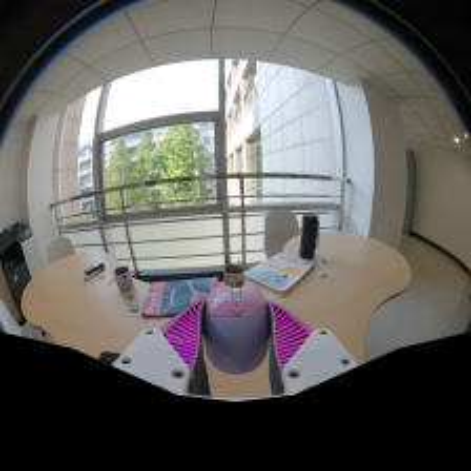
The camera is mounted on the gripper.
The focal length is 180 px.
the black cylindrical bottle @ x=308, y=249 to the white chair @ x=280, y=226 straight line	77.5 centimetres.
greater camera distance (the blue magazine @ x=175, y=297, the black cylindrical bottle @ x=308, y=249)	The black cylindrical bottle.
